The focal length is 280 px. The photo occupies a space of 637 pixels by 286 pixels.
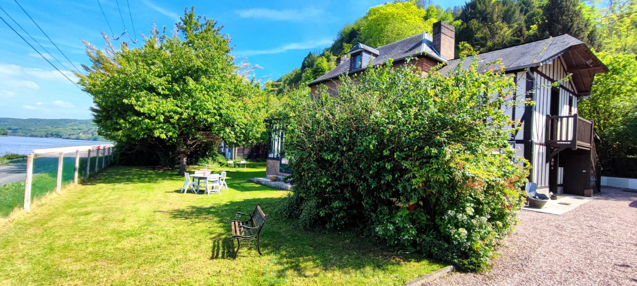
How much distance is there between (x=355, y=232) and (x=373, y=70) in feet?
11.9

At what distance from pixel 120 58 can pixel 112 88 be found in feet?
18.4

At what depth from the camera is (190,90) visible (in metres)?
13.4

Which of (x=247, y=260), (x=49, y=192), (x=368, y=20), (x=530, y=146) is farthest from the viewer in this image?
(x=368, y=20)

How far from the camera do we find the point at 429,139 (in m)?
4.55

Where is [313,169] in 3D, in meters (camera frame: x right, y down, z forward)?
(-0.11, 0.55, 5.78)

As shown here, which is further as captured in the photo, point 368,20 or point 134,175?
point 368,20

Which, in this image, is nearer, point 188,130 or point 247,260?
point 247,260

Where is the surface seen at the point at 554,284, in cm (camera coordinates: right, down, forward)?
(332, 199, 392)

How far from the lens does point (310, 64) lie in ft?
232

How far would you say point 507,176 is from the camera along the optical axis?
479 centimetres

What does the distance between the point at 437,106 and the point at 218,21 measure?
16.2m

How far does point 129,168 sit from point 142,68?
935cm

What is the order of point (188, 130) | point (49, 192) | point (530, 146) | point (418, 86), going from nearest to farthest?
point (418, 86), point (49, 192), point (530, 146), point (188, 130)

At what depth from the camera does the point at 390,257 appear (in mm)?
4641

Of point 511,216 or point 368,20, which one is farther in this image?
point 368,20

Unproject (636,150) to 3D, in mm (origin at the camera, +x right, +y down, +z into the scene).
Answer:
(18947, 469, 16641)

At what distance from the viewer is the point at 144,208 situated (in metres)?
7.84

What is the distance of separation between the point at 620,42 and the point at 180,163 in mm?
34960

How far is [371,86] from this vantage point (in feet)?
19.5

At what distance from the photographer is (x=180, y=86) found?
13.5 meters

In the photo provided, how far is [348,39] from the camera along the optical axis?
6662cm

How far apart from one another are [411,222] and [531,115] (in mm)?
8813
